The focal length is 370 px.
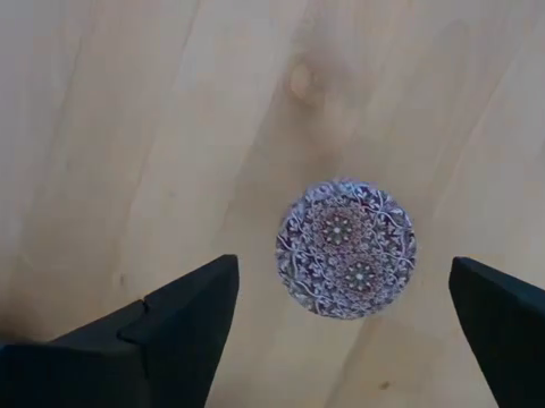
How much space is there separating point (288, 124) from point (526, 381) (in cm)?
14.8

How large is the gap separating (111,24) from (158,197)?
87 millimetres

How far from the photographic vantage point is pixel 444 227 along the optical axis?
0.191 meters

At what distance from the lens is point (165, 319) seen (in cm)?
6.8

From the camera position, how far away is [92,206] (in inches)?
7.95

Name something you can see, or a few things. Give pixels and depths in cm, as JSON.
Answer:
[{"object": "small purple patterned disc", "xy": [346, 246], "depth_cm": 15.9}]

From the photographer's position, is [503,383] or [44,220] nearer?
[503,383]

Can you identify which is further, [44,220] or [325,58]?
[44,220]

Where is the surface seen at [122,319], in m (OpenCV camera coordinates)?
(-0.027, 0.021, 0.069)

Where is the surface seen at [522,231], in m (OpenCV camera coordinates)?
(0.138, 0.015, 0.188)

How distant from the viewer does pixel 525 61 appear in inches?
6.85

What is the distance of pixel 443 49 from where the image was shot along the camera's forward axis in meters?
0.176

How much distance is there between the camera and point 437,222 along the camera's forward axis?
191 mm

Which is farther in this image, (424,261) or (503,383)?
(424,261)

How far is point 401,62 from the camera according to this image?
0.178 m

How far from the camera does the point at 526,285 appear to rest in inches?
3.07

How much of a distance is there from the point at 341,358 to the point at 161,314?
16.5 centimetres

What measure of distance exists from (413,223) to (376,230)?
47 mm
